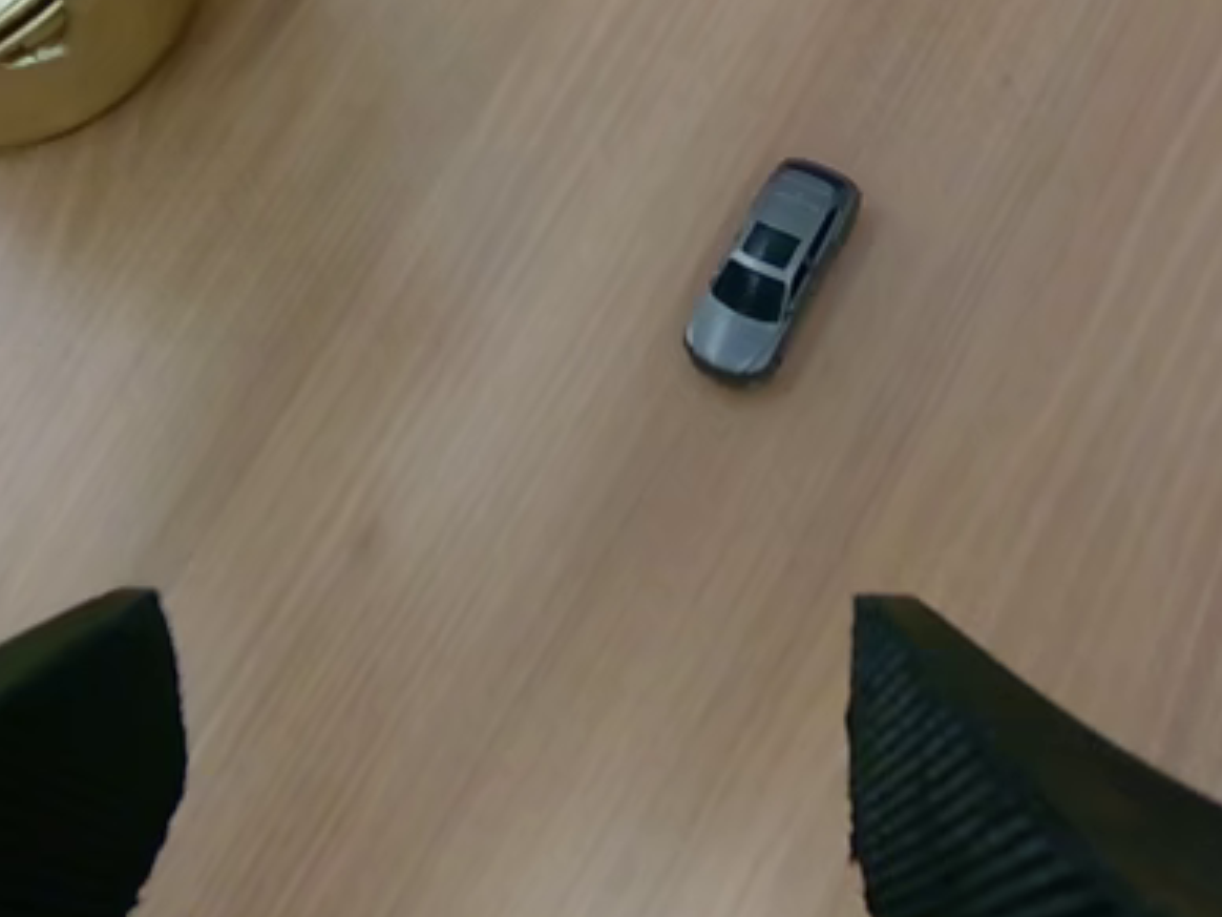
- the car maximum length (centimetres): 6.5
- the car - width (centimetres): 2.5
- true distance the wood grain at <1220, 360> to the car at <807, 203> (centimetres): 11.8
